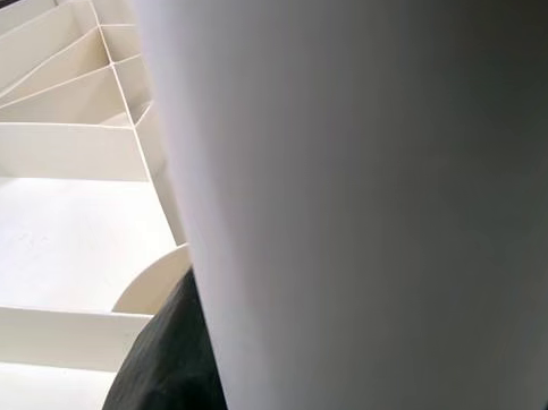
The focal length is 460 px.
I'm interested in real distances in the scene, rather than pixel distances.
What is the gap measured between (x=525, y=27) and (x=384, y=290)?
30mm

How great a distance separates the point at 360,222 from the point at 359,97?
13 millimetres

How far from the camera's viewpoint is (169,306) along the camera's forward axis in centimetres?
6.9

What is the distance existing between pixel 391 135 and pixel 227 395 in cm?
4.3

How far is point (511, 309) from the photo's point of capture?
0.053m

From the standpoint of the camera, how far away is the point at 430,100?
0.041 metres

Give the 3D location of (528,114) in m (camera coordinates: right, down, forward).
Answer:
(0.024, -0.008, 0.041)

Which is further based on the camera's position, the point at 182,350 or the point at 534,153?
the point at 182,350

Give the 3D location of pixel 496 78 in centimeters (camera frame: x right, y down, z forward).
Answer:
(2.0, -1.1, 3.9)

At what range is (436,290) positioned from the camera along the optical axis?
5.1cm

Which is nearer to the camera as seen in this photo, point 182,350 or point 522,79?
point 522,79

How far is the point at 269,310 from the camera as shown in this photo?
57mm

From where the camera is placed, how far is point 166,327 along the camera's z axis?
2.56 inches

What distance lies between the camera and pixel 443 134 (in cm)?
4.2

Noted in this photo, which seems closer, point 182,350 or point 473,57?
point 473,57

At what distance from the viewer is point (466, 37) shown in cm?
3.8

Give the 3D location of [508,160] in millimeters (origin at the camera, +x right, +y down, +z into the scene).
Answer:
(23, -4, 43)

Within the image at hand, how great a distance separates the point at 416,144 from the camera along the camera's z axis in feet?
0.142

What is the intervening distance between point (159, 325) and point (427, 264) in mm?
38
